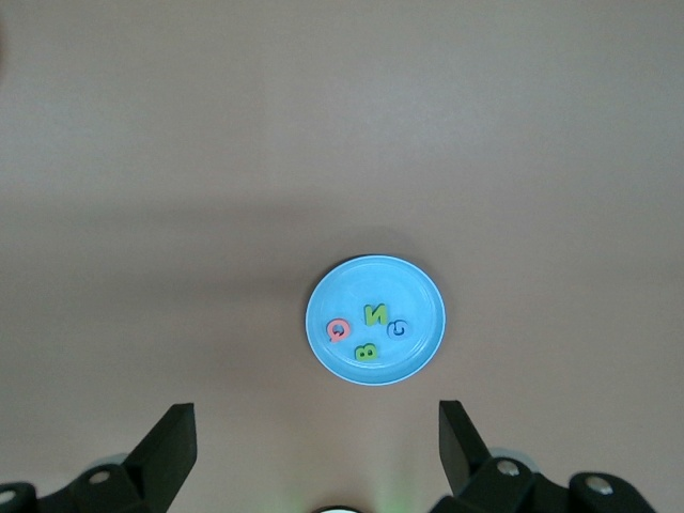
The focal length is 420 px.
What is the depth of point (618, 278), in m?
0.596
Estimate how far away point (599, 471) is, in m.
0.676
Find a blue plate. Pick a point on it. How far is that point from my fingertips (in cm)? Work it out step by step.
Where the fingertips would meet: at (317, 408), depth ≈ 16.4 cm
Blue plate: at (376, 315), depth ≈ 59.8 cm
Ahead = object depth - fingertip depth = 59.8 - 16.4 = 43.4 cm
Right of the fingertips ≈ 5.8 cm
Down from the fingertips ≈ 2.3 cm
Total distance = √(ahead² + right² + down²) = √(43.4² + 5.8² + 2.3²) = 43.8 cm
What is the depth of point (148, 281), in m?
0.594
